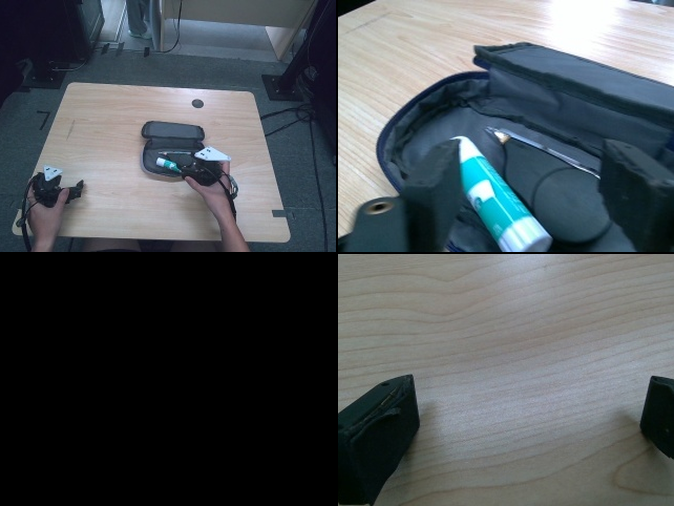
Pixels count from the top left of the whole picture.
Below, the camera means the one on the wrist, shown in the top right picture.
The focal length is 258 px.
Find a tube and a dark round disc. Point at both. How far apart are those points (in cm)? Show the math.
Tube: pixel (497, 198), depth: about 15.4 cm
Dark round disc: pixel (570, 205), depth: about 16.9 cm
Offset in the image plane: about 4.8 cm
Depth offset = 16.9 - 15.4 = 1.5 cm
Straight-line distance = sqrt(offset in the image plane^2 + depth offset^2) = sqrt(4.8^2 + 1.5^2) = 5.0 cm
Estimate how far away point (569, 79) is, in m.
0.19
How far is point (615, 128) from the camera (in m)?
0.18
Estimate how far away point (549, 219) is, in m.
0.16
